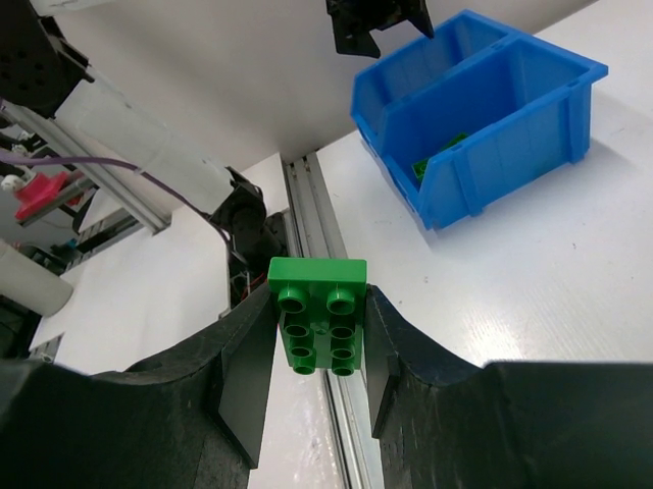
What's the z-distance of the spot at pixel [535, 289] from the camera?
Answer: 40.9 cm.
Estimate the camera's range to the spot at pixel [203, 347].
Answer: 8.6 cm.
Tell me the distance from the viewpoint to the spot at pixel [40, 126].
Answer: 66.1 cm.
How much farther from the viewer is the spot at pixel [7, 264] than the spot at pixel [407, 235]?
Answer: 21.1 cm.
